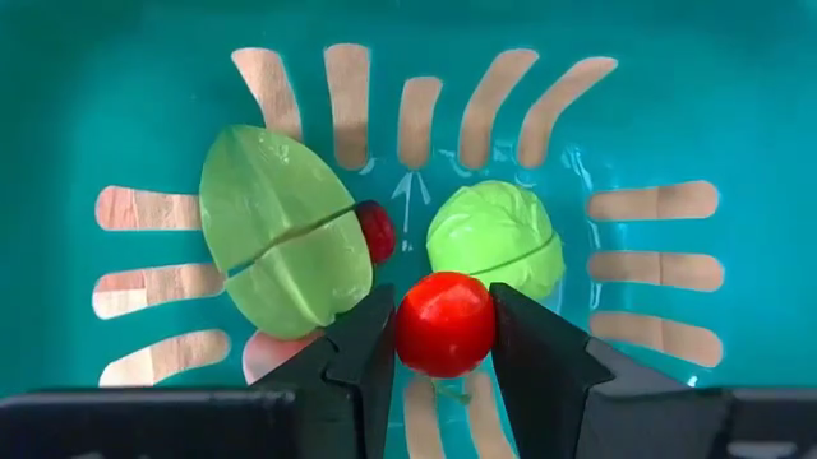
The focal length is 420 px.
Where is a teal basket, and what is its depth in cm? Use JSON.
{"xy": [123, 88], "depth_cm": 10.6}
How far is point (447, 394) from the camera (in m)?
0.17
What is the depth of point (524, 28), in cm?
11.5
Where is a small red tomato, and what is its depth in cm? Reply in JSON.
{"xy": [447, 320], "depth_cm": 9.5}
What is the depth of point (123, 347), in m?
0.13
